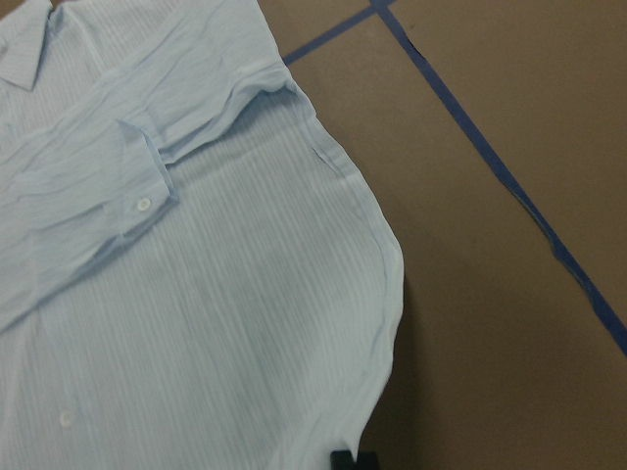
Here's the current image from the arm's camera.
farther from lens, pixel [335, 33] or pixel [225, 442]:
pixel [335, 33]
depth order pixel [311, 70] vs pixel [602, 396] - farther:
pixel [311, 70]
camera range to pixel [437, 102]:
36 centimeters
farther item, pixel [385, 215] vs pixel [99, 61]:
pixel [99, 61]
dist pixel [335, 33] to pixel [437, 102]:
12 centimeters
